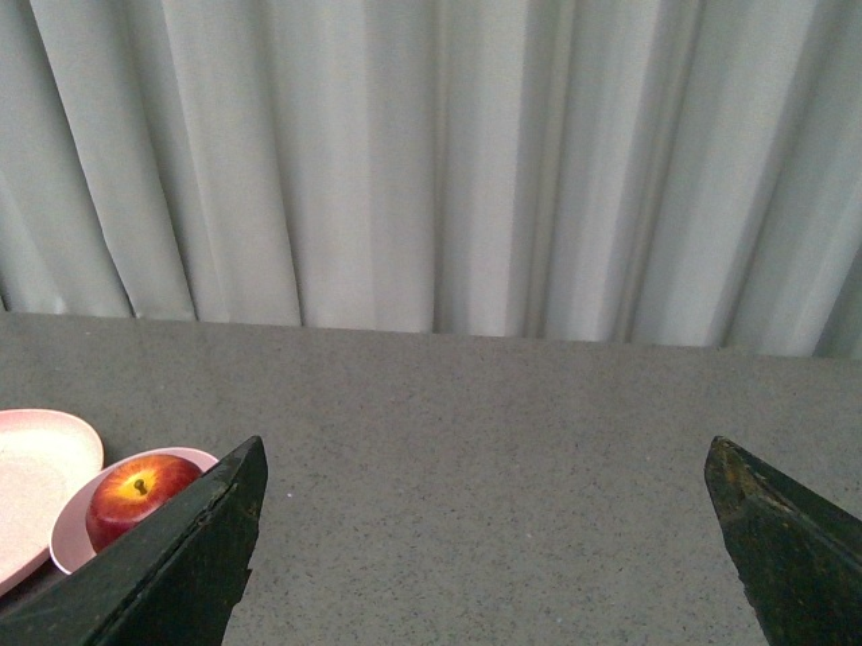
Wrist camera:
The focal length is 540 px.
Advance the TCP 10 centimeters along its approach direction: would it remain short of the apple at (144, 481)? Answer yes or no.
yes
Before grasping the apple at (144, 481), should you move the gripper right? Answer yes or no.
no
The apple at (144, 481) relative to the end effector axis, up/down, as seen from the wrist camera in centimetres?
19.3 centimeters down in the wrist view.
